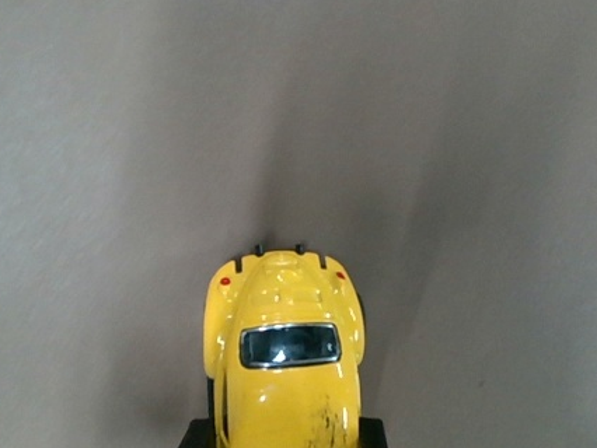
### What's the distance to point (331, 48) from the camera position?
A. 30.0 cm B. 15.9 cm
B

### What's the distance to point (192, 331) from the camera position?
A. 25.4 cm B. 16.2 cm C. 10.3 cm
B

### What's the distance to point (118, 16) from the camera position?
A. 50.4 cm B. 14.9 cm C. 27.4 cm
B

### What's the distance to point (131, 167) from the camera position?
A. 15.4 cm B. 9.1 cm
A

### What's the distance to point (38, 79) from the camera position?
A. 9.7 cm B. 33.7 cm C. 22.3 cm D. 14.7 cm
D

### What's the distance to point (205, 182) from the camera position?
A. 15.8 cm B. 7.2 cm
A

